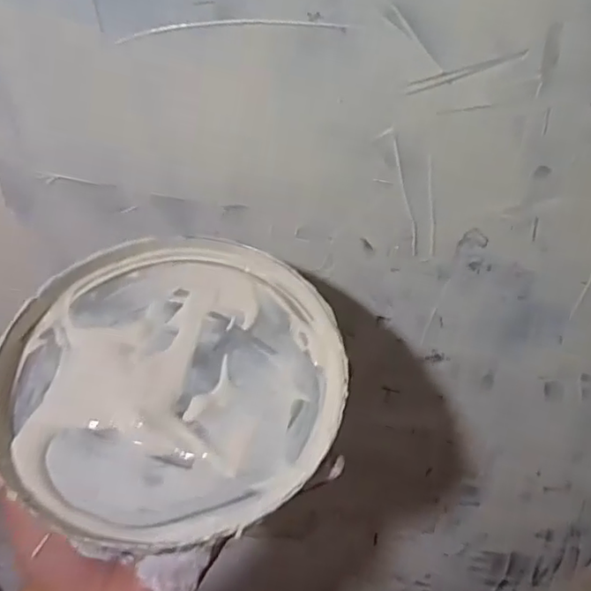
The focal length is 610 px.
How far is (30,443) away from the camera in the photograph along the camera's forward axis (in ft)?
0.85

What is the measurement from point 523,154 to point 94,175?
0.22 metres

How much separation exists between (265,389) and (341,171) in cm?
12.0

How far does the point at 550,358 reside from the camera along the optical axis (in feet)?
1.26

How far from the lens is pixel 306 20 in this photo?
272 mm

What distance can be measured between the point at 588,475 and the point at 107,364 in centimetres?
36.4

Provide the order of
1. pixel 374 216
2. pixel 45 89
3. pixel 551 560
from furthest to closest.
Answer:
pixel 551 560 → pixel 374 216 → pixel 45 89

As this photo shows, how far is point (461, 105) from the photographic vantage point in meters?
0.29

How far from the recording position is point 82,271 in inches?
11.97

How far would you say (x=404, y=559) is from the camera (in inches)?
21.22

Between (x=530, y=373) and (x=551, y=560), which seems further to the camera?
(x=551, y=560)

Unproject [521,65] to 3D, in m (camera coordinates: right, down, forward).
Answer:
(0.103, -0.105, 0.279)

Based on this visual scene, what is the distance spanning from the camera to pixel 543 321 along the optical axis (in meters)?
0.37

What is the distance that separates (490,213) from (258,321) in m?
0.14

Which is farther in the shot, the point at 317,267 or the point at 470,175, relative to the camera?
the point at 317,267

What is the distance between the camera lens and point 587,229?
0.33 metres

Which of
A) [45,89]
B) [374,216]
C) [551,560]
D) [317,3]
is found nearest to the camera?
[317,3]

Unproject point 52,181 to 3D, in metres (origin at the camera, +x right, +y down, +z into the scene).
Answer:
(-0.130, -0.061, 0.330)

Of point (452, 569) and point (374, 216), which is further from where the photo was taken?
point (452, 569)

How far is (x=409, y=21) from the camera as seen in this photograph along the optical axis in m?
0.27

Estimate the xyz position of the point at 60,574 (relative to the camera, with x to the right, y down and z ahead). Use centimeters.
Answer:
(-9.8, 11.7, 25.8)

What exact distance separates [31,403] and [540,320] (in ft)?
0.93

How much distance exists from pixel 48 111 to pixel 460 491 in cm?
38.9
